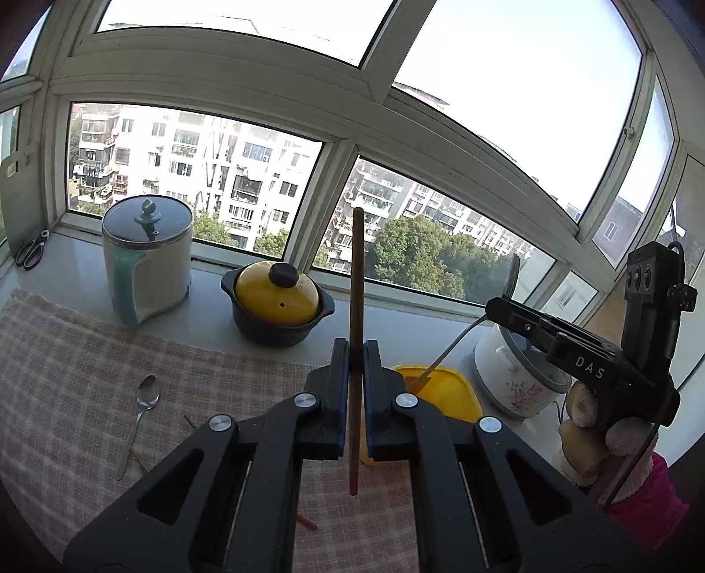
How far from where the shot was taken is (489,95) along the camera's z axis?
0.446 metres

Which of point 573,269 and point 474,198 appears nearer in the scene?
point 474,198

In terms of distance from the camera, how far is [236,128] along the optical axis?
1.366 ft

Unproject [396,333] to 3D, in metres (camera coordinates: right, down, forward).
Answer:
(0.100, 0.128, 0.620)

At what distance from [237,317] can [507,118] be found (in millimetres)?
714

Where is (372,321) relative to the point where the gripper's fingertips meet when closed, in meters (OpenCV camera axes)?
(0.044, 0.064, 0.487)

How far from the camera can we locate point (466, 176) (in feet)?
1.620

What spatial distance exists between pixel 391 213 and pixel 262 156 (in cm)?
30.2

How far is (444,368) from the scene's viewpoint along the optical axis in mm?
362

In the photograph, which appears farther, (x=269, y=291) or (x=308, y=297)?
(x=308, y=297)

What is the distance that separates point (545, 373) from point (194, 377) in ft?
2.157

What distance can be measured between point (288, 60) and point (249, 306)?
39.8 cm

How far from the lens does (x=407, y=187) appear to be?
0.560m

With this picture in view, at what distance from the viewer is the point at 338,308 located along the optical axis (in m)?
0.608

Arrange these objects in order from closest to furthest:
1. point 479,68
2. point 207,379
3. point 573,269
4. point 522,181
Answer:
1. point 207,379
2. point 479,68
3. point 522,181
4. point 573,269

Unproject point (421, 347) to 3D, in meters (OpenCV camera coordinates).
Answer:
(0.159, 0.162, 0.615)

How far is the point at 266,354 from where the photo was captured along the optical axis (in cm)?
42.8

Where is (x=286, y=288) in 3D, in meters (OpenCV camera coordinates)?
(-0.107, 0.015, 0.424)

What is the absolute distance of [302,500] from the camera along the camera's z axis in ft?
0.839

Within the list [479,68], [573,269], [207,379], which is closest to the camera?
[207,379]

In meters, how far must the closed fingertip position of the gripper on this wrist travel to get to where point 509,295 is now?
0.176

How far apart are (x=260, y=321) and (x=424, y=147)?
40.6cm

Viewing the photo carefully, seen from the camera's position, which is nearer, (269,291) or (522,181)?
(269,291)

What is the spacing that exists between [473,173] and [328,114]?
309mm

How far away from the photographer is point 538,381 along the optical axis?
436 millimetres

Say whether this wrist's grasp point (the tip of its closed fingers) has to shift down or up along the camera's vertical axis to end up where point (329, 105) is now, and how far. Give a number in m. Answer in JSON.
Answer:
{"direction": "up", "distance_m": 0.314}

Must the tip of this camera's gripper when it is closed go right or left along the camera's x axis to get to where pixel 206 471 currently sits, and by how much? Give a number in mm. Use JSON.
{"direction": "left", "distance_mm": 34}
